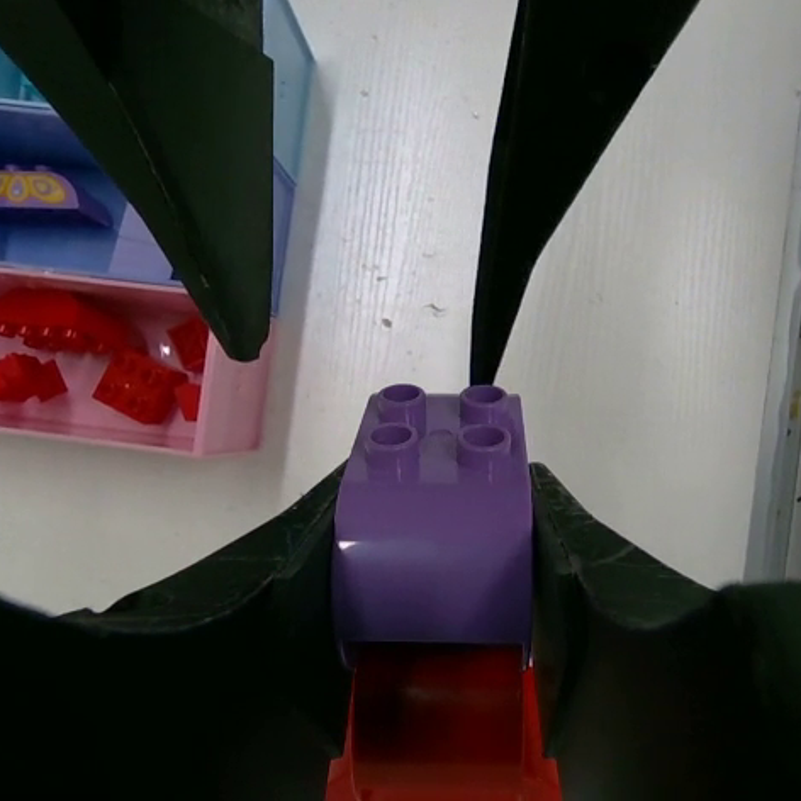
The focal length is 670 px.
Question: Ranking the purple lego @ (431,567) and the red studded lego @ (50,318) by distance from the camera, which comes out farther?
Answer: The red studded lego.

Question: the purple lego @ (431,567) how wide
Answer: ~3.1 centimetres.

